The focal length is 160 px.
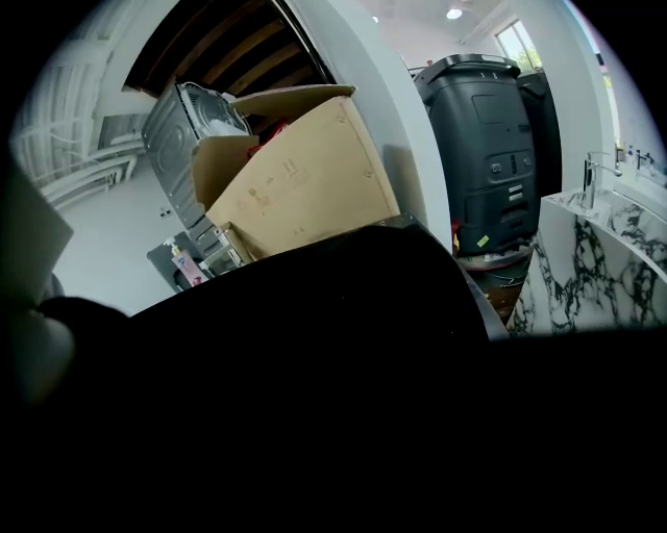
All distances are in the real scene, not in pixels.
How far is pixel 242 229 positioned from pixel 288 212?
0.571 ft

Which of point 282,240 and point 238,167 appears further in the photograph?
point 238,167

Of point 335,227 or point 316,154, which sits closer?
point 316,154

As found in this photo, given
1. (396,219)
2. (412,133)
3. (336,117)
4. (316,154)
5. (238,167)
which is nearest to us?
(336,117)

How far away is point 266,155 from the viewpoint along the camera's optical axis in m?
0.289

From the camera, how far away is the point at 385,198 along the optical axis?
344mm

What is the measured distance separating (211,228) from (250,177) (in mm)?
671

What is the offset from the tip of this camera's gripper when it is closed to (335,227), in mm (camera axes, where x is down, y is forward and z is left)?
(-145, 295, -10)

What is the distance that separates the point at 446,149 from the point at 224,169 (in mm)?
929

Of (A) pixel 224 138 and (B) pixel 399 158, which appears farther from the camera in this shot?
(B) pixel 399 158

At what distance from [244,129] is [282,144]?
93.9cm

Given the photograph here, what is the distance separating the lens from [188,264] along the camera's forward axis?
0.479 meters

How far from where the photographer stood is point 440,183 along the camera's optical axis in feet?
1.520

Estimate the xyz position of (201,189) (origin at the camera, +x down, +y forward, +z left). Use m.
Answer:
(-0.230, 0.383, 0.417)

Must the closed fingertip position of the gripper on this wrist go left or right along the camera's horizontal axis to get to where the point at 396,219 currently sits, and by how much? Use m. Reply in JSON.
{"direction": "right", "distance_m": 0.153}

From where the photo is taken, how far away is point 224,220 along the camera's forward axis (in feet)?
1.393

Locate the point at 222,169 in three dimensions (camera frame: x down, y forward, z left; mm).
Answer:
(-341, 451, 405)

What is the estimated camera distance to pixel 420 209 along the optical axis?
0.607 metres

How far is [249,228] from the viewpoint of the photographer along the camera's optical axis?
43.1 cm

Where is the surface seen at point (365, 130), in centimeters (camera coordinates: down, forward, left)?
(-26.5, 25.8, -6.3)

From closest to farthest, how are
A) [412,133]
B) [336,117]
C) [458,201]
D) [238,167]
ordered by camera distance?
[336,117] < [412,133] < [238,167] < [458,201]

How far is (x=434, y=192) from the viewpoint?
1.594ft

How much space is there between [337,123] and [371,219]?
0.226 m

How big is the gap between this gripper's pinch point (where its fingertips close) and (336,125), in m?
0.347

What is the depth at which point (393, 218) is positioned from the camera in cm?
35.9

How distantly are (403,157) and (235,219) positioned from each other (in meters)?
0.675
